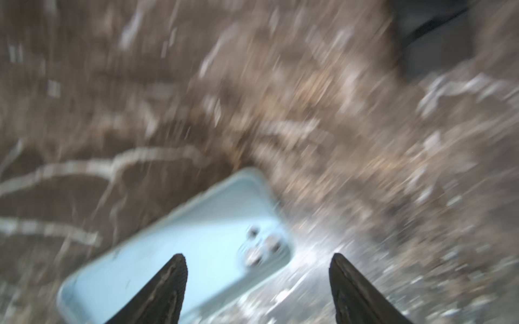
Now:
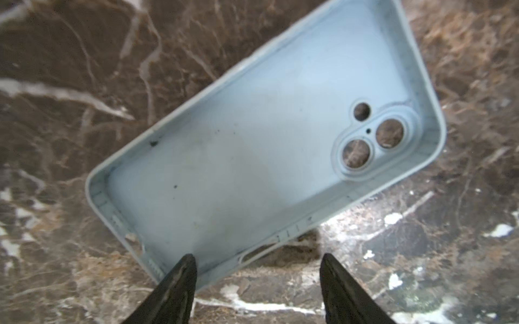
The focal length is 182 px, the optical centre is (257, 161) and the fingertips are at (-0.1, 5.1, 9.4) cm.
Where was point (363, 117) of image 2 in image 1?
[254, 235]
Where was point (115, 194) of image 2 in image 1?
[79, 293]
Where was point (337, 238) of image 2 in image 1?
[248, 312]
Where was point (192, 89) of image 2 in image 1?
[146, 221]
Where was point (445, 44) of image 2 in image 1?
[294, 195]
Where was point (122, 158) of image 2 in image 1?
[89, 269]
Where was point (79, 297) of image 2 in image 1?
out of view
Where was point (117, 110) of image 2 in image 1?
[89, 240]
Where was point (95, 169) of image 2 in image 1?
[67, 278]
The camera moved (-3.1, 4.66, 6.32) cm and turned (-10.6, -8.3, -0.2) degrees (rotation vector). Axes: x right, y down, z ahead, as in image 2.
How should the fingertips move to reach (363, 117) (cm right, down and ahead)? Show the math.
In image 1: (254, 235)
Lens distortion: small
Corrected for the turn = (254, 235) rotated by (10.6, 8.3, 0.2) degrees = (280, 199)
Parallax in x = 280 - 363 = -83 px
Pixels from centre = 280 - 257 = 23 px
Depth = (focal length * move right - pixels from centre * move ahead) / parallax = (182 * (-3.1) - 23 * 6.32) / (-83) = (-564.2 - 145.36) / (-83) = -709.56 / (-83) = 8.5 cm
Right of the camera = (x - centre x) * depth / focal length = (363 - 257) * 8.5 / 182 = 5.0 cm
Down from the camera = (y - centre y) * depth / focal length = (117 - 161) * 8.5 / 182 = -2.1 cm
Offset = (right, down, depth) - fingertips = (5.0, -2.1, 8.5) - (-0.1, 5.1, 9.4) = (5.1, -7.2, -0.9) cm
Would the fingertips close on that exact spot? no
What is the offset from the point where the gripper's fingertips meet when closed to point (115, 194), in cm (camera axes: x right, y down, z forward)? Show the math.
In image 1: (79, 293)
Lens distortion: small, but non-square pixels can throw off triangulation
Depth: about 9.2 cm
Right of the camera = (x - centre x) * depth / focal length = (115 - 257) * 9.2 / 182 = -7.2 cm
Down from the camera = (y - centre y) * depth / focal length = (194 - 161) * 9.2 / 182 = 1.7 cm
Offset = (right, down, depth) - fingertips = (-7.2, 1.7, 9.2) - (-0.1, 5.1, 9.4) = (-7.1, -3.4, -0.2) cm
Would the fingertips close on that exact spot? no
